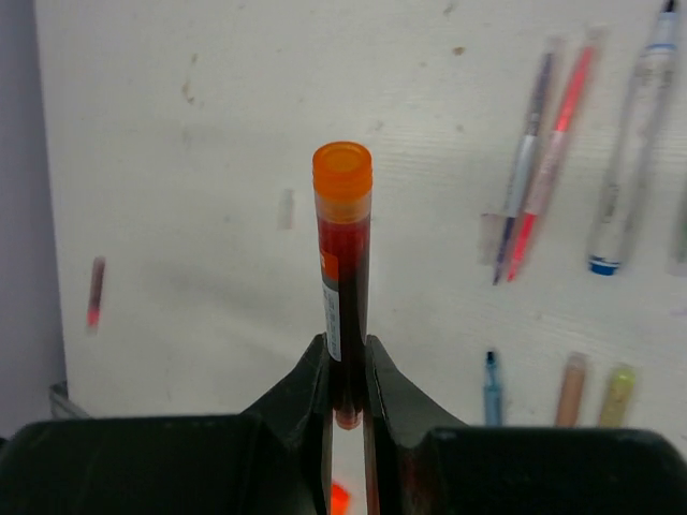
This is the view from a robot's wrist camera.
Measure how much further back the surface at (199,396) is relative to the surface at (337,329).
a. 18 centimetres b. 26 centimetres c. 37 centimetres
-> c
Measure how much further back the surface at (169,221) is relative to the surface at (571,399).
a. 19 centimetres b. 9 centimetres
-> a
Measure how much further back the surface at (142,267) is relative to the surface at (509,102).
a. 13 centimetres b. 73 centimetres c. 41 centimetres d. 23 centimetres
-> d
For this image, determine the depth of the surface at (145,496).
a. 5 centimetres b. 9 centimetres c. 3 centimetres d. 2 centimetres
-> c
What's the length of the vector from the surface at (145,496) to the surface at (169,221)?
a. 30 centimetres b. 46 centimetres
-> b
